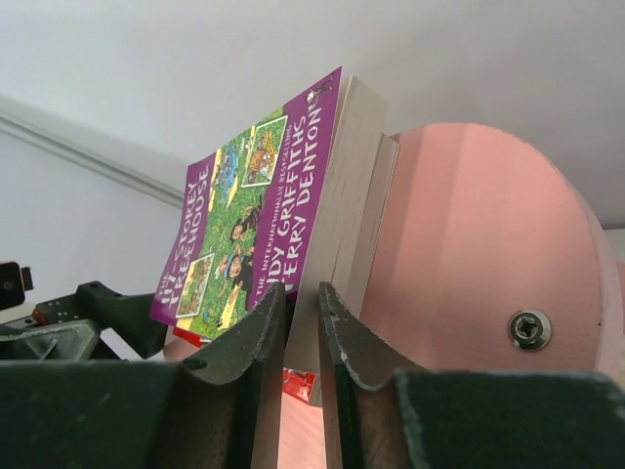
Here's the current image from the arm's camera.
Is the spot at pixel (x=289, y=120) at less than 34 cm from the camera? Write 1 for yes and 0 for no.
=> 1
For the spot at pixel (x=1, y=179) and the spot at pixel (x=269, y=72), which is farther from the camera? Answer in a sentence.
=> The spot at pixel (x=1, y=179) sits farther back.
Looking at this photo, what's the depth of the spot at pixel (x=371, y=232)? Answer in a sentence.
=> It's 16.7 cm away.
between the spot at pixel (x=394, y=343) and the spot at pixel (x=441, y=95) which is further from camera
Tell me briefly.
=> The spot at pixel (x=441, y=95), by depth.
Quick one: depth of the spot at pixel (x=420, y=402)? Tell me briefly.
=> About 3.2 cm.
